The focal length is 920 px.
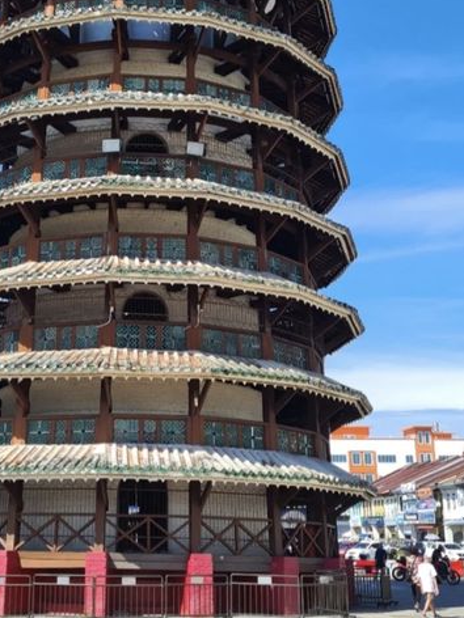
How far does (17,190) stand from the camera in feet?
89.4

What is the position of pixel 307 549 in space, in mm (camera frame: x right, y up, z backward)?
(2245, -7248, -28656)

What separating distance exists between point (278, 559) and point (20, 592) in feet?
23.2

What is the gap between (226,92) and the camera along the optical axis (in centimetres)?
3044

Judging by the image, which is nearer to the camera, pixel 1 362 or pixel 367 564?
pixel 1 362

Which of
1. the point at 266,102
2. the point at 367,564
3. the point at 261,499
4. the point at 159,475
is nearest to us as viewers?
the point at 159,475

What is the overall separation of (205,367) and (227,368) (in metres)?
0.64

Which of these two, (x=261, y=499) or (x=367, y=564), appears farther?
(x=367, y=564)

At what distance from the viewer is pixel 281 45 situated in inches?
1183

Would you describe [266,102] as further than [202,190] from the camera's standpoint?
Yes

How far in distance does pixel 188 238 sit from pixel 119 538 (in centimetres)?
876

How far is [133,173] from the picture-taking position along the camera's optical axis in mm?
28662

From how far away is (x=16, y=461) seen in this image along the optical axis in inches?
956

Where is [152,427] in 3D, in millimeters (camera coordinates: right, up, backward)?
(-2216, -3291, -25825)

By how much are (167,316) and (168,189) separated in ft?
13.6

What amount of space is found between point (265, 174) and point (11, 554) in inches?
558

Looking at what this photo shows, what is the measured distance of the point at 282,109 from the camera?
34666mm

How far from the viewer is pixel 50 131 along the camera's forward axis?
30841 millimetres

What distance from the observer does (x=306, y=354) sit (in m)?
30.2

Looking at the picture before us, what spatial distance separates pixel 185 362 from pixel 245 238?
23.1 feet

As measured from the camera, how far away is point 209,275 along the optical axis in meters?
25.8

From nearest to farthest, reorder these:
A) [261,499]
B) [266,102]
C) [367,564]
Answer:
[261,499]
[266,102]
[367,564]

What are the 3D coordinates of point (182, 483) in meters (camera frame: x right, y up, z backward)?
(-1.40, -4.93, -26.38)
